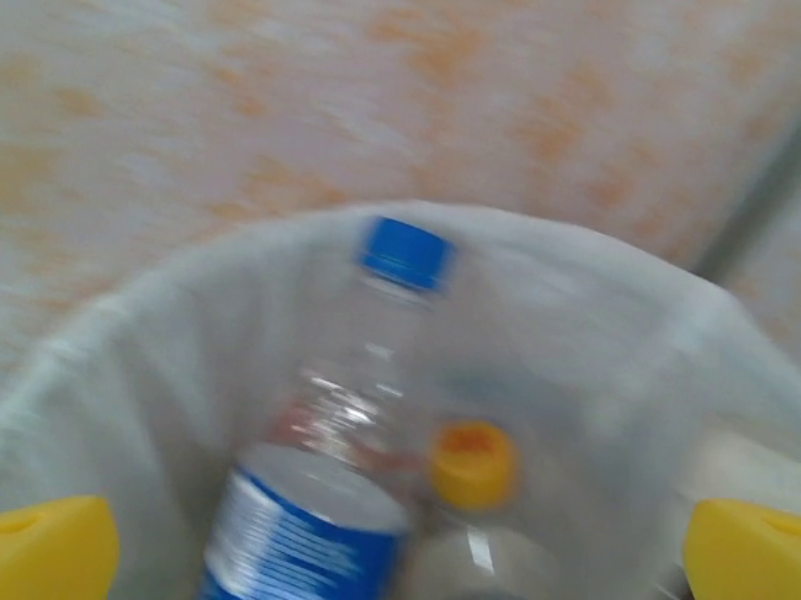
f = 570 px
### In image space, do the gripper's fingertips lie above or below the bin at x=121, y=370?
Below.

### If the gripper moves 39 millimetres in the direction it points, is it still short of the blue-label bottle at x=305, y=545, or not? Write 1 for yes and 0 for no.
1

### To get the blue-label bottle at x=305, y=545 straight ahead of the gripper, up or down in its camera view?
Down.

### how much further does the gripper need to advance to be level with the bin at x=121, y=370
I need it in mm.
102 millimetres.

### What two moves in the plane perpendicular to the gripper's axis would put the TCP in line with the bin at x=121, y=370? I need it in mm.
Left: 98 millimetres, down: 34 millimetres.

